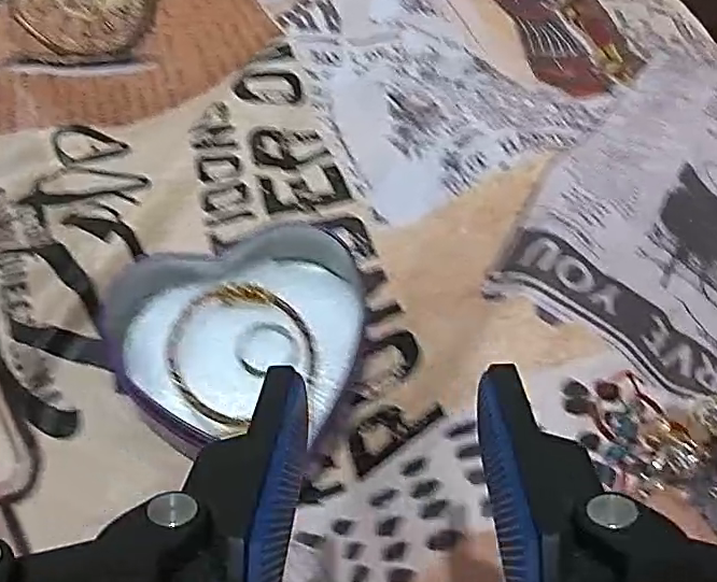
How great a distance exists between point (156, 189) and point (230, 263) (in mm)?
67

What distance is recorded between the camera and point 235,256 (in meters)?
0.258

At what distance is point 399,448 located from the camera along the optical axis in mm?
227

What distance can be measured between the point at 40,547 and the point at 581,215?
0.830 feet

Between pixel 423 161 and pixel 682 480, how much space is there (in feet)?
0.639

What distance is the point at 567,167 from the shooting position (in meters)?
0.288

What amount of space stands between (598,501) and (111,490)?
203mm

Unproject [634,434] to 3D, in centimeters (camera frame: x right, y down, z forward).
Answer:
(9.3, 5.1, 20.9)

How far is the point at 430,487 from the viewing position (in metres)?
0.205

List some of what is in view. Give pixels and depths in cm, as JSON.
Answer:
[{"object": "heart-shaped tin", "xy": [238, 308], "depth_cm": 25.2}]

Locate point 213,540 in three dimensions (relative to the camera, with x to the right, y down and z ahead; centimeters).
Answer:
(-1.9, 3.2, 7.9)

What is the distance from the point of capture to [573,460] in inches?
3.54

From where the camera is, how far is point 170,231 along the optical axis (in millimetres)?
289

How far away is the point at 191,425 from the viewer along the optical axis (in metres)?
0.212

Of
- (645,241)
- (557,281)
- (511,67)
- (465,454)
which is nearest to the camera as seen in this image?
(465,454)

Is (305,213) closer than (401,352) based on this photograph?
No

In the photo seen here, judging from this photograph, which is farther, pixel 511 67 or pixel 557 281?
pixel 511 67

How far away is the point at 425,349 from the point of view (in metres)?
0.256
